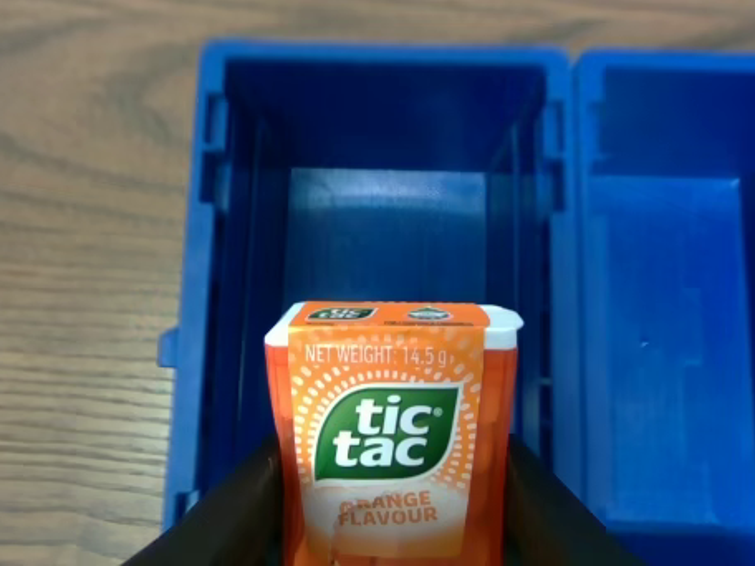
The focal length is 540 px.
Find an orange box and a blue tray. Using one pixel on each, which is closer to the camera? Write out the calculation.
Orange box: pixel (391, 373), depth ≈ 7.2 cm
Blue tray: pixel (601, 194), depth ≈ 21.4 cm
Compare the depths: 7.2 < 21.4
Closer: orange box
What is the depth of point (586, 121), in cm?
13.7
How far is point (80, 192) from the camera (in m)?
0.221
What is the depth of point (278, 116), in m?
0.176
